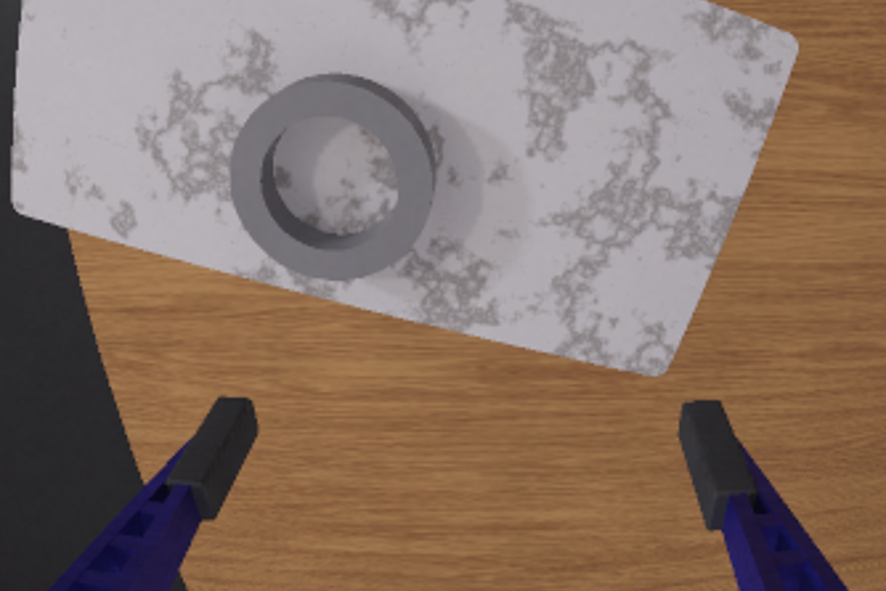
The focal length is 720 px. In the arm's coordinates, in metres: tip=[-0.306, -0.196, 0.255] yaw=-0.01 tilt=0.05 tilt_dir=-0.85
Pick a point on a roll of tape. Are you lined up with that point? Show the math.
Roll of tape: at (290, 229)
Where the gripper would land: (483, 93)
Error right in the image ≈ -0.109 m
Error up in the image ≈ -0.069 m
Image right, in the arm's axes = (cos(yaw), sin(yaw)) = (cos(-0.01), sin(-0.01)) = (1.000, -0.010)
Image up, in the arm's axes = (-sin(yaw), cos(yaw)) = (0.010, 1.000)
Move = error right × image right + error up × image up = -0.109 × (1.000, -0.010) + (-0.069) × (0.010, 1.000) = (-0.110, -0.068) m
Goal = tip + move = (-0.306, -0.196) + (-0.110, -0.068) = (-0.416, -0.264) m
Distance to move = √((-0.110)² + (-0.068)²) = 0.129 m
Lined up (within 0.02 m)? 0.129 ≥ 0.02, so no
